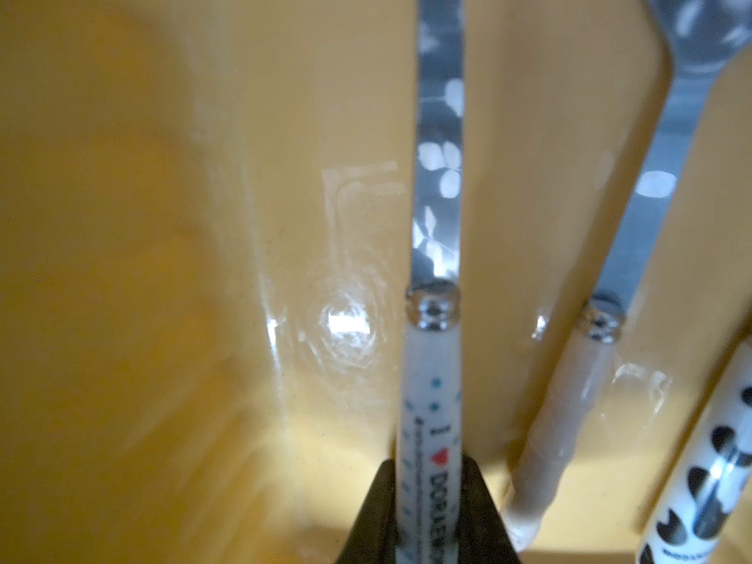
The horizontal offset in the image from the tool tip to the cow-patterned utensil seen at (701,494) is 7.1 cm right.
